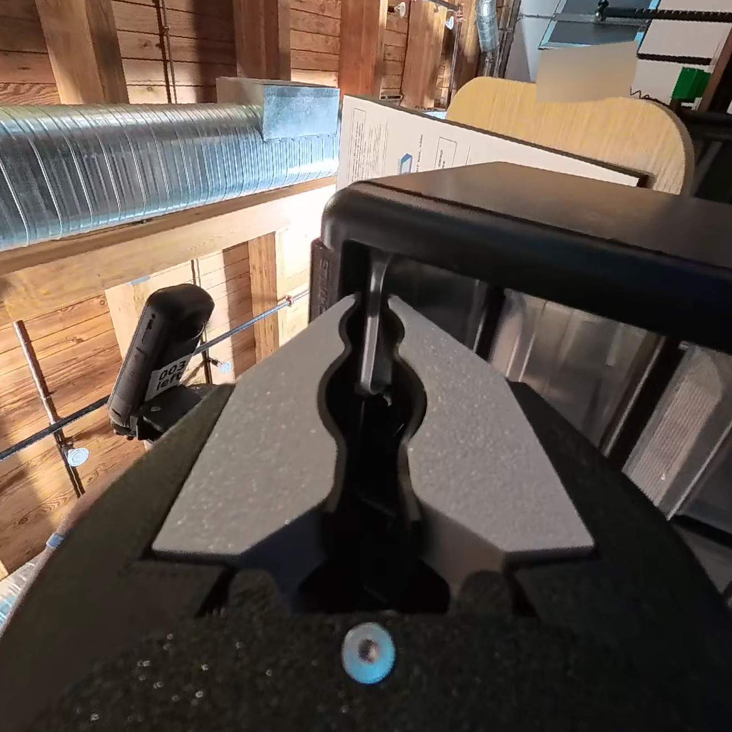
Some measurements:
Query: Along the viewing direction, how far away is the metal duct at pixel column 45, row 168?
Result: 1.588 m.
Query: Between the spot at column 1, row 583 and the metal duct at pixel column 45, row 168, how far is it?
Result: 2.294 m.
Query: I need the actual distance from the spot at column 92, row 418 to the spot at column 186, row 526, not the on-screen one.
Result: 3.662 m.
